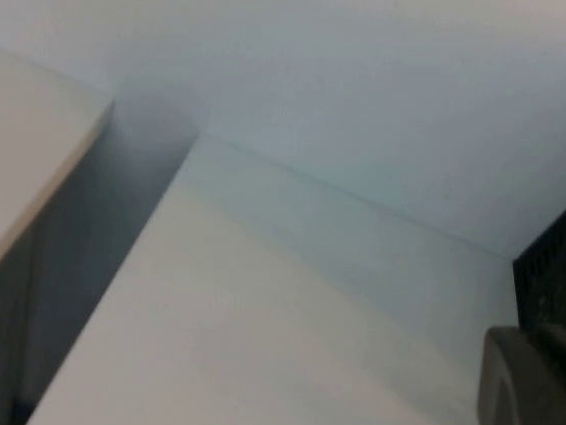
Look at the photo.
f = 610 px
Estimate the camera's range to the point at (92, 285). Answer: 90.1cm from the camera.
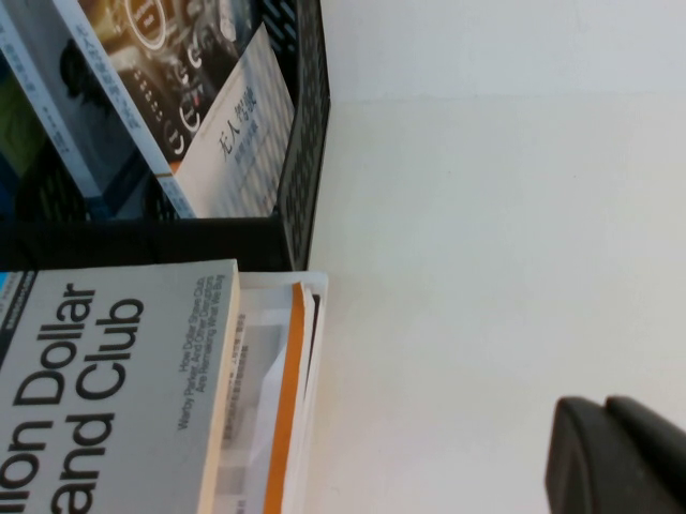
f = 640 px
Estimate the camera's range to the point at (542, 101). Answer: 59.3cm from the camera.
